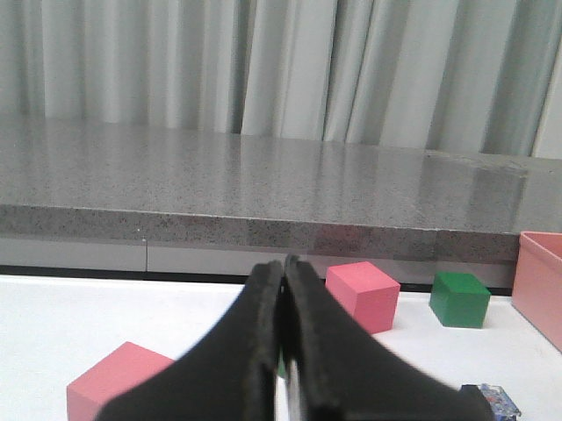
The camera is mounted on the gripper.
From the viewpoint of this photo, pixel (48, 114) is 43.5 inches away.
Looking through the camera, pixel (525, 143) is about 48.6 inches away.
From the lens, pixel (142, 66) is about 43.8 inches away.
Looking through the camera, pixel (492, 295) is about 23.7 inches away.
Out of pixel (284, 343) and pixel (399, 111), closest to the camera is pixel (284, 343).
The depth at pixel (420, 246) is 22.3 inches.
